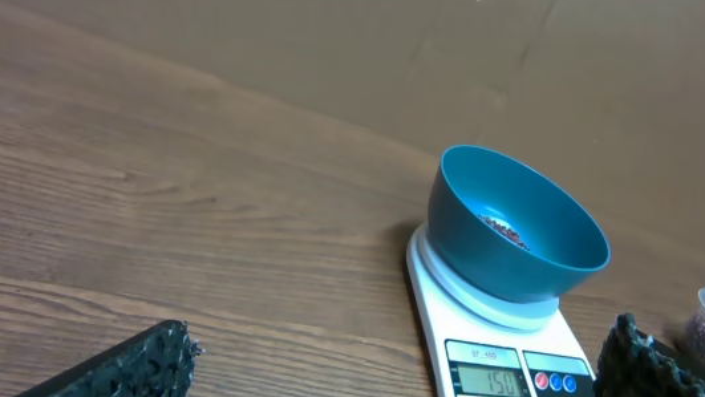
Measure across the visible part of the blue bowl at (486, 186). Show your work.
Actual size: about 13.5 cm
Edges: (434, 181), (581, 279)
Apparent size = sqrt((581 - 434)^2 + (279 - 181)^2) = 177 px
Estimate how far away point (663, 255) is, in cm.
73.6
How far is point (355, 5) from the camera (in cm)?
53.8
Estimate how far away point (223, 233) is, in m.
0.338
